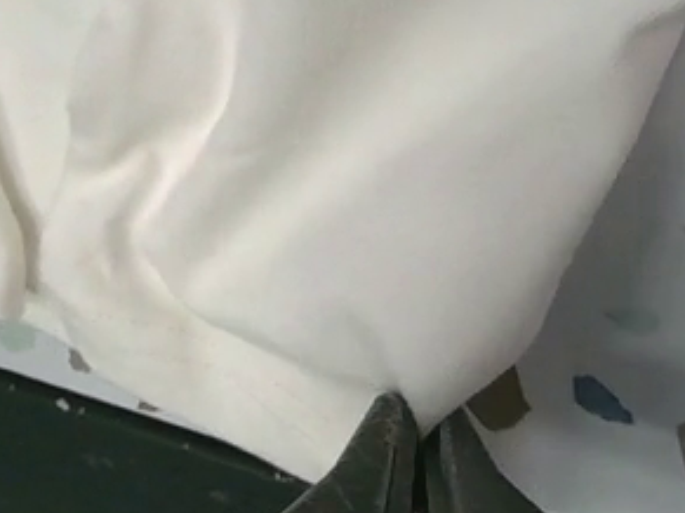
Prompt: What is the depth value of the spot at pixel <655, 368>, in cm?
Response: Its depth is about 14.4 cm.

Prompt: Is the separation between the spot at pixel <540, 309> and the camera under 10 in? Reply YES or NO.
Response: YES

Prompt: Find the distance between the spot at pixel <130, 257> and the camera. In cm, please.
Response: Maybe 18.5 cm.

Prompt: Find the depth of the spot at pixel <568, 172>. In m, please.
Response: Close to 0.127 m.

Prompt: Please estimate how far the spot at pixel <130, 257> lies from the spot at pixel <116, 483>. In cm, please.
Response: Somewhere around 8.1 cm.

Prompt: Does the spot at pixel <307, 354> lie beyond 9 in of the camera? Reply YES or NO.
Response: NO

